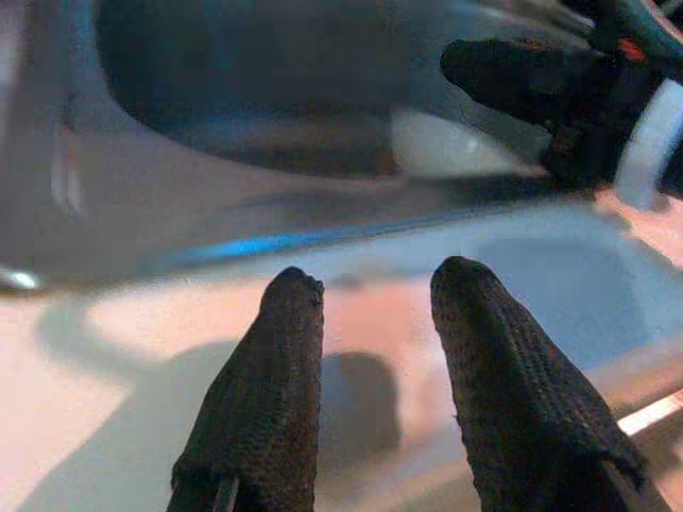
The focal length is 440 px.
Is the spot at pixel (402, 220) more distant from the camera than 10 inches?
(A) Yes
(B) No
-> (B) No
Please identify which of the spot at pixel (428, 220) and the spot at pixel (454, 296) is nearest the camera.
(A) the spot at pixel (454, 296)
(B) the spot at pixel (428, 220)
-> (A) the spot at pixel (454, 296)
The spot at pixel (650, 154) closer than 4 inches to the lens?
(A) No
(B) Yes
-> (A) No
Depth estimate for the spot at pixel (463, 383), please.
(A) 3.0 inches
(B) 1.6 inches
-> (A) 3.0 inches
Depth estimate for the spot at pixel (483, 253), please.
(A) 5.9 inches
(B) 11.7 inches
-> (A) 5.9 inches
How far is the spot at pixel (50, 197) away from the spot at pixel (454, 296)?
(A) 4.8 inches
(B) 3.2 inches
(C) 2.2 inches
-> (A) 4.8 inches
